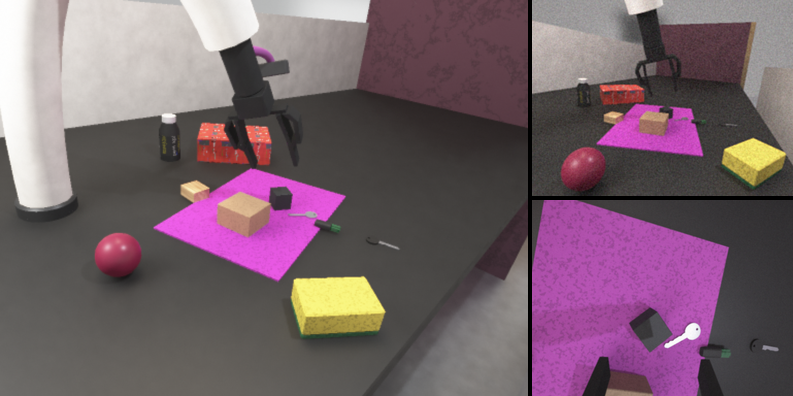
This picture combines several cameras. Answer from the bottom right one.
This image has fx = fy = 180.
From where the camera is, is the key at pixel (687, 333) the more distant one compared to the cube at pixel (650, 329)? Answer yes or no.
Yes

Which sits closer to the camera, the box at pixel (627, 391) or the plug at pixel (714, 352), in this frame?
The box

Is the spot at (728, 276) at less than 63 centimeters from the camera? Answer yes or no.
Yes

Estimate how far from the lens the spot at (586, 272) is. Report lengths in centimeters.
Around 20.2 centimeters

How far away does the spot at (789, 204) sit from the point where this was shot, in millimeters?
Around 283 millimeters

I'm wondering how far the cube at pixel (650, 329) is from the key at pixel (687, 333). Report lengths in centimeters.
Around 6.8 centimeters

